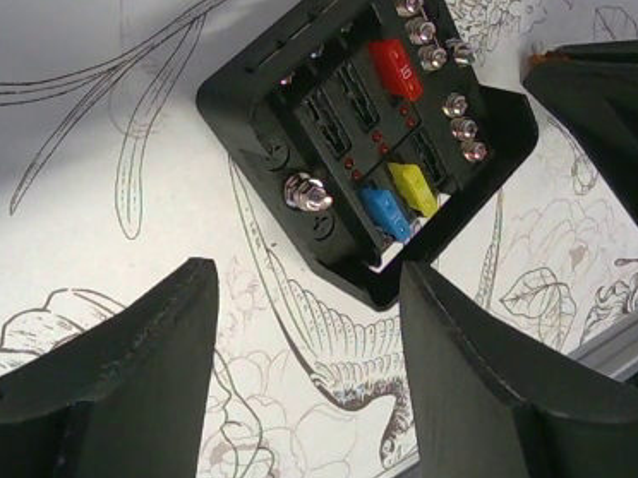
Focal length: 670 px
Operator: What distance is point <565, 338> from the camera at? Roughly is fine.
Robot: Roughly 35 cm from the viewpoint.
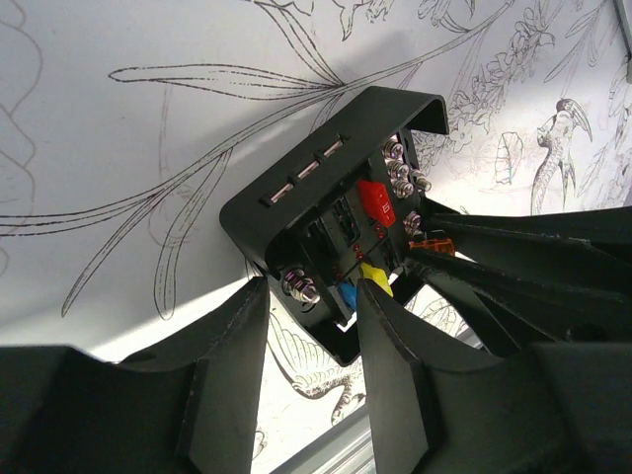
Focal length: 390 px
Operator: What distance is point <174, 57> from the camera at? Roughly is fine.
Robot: Roughly 11 cm from the viewpoint.
